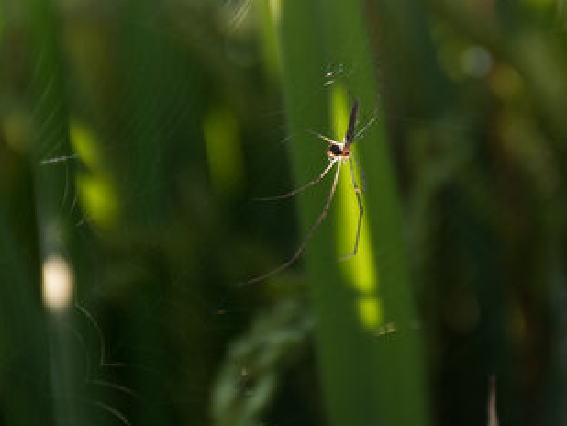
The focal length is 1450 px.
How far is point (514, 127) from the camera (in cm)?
32.3
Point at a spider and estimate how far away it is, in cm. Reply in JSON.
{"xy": [336, 164], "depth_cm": 25.9}
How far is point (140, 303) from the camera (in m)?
0.29
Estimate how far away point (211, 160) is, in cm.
30.7
